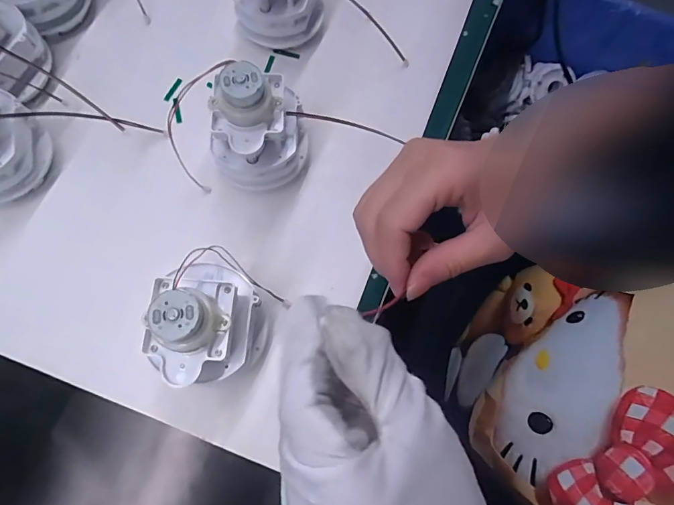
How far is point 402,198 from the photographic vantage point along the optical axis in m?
0.190

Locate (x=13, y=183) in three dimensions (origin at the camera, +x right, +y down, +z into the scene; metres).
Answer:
(-0.212, -0.045, 0.278)

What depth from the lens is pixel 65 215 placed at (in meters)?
0.296

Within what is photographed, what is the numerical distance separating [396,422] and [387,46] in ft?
1.320

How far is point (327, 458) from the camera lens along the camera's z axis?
0.449 feet

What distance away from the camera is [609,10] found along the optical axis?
2.058 feet

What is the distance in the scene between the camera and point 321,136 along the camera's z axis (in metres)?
0.318

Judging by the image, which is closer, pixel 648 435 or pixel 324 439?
pixel 324 439

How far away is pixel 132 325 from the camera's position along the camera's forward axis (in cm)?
28.2

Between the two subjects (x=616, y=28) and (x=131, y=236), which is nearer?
(x=131, y=236)

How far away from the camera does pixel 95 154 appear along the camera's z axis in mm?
300

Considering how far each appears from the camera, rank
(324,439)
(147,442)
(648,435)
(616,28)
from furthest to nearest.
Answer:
(616,28), (147,442), (648,435), (324,439)

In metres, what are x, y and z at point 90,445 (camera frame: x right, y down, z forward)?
(-0.150, 0.117, 0.256)

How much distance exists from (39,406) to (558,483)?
0.313 metres

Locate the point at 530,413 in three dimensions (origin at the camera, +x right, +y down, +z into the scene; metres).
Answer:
(0.130, 0.108, 0.285)

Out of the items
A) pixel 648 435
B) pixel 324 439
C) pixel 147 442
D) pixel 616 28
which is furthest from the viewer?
pixel 616 28

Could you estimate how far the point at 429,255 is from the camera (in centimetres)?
20.3

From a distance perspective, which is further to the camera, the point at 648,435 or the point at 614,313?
the point at 614,313

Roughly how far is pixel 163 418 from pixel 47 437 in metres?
0.068

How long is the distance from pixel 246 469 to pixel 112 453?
82 millimetres

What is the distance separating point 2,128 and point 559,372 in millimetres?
390

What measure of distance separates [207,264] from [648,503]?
25.9 cm

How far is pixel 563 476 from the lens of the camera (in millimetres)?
244
